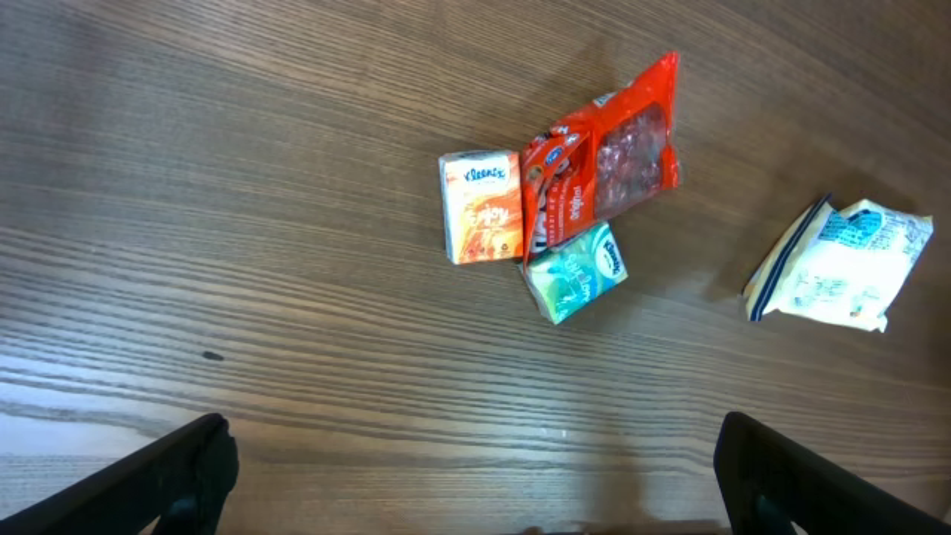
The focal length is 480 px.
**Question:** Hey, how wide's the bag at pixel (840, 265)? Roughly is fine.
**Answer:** 14 centimeters

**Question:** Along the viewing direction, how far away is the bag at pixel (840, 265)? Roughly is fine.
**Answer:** 43 centimeters

